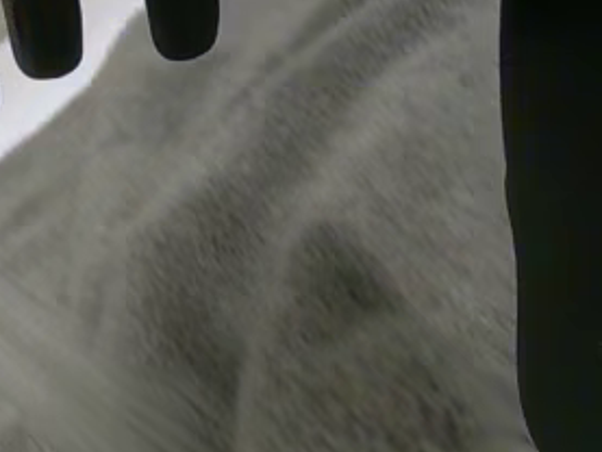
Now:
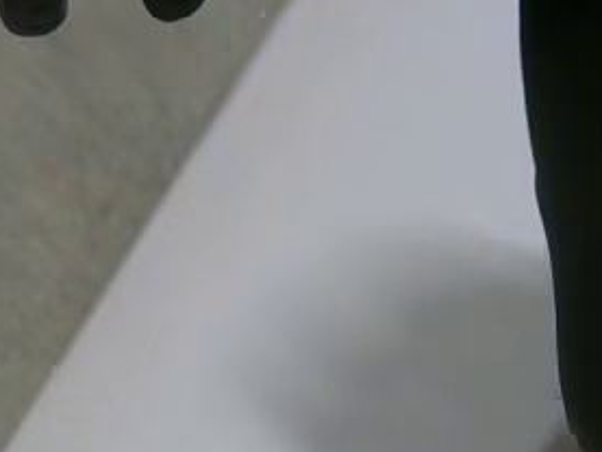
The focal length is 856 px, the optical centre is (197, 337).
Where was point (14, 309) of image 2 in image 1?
out of view
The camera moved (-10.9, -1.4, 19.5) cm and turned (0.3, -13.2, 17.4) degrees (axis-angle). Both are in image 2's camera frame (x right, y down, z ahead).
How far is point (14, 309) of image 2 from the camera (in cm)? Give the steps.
In image 1: out of view, so can't triangulate
Depth by eye ≈ 55.1 cm
